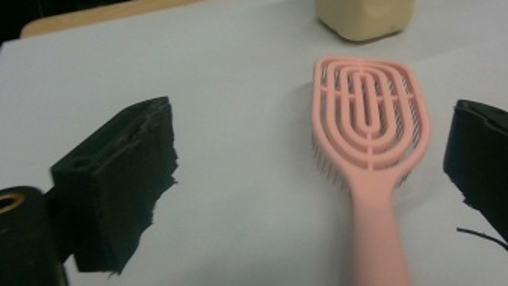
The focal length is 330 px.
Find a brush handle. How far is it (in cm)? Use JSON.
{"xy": [380, 270], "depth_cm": 14.2}
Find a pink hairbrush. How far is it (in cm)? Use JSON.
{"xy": [369, 117], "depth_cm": 21.1}
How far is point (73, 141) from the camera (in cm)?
24.5
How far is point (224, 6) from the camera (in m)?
0.405
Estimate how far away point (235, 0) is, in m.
0.416
